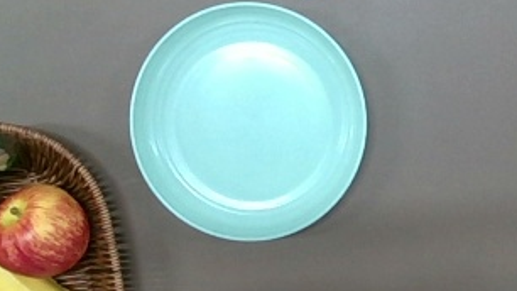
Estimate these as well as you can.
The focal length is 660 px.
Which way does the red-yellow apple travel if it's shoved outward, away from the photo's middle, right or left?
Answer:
left
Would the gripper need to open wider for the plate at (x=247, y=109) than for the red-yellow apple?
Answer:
yes
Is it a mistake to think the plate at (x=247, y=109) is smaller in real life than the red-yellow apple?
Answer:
yes
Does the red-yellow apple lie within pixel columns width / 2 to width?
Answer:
no
